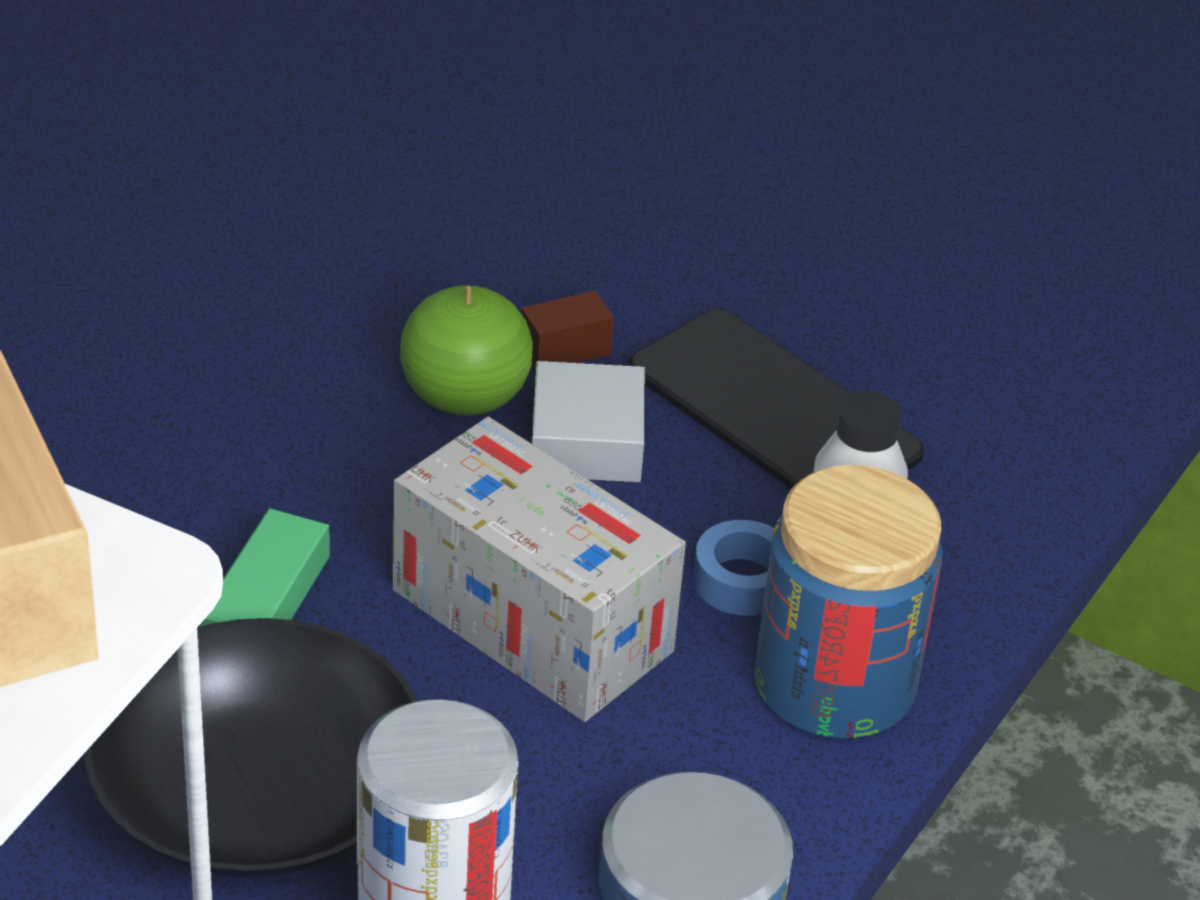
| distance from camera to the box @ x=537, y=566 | 1.28 m |
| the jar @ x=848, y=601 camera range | 1.25 m |
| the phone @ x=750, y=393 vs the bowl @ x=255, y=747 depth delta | 0.21 m |
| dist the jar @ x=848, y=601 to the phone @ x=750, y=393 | 0.26 m |
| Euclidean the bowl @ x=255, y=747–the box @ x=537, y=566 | 0.16 m |
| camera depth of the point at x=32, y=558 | 0.85 m |
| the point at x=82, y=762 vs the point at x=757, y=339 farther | the point at x=757, y=339 |
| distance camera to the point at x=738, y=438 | 1.46 m |
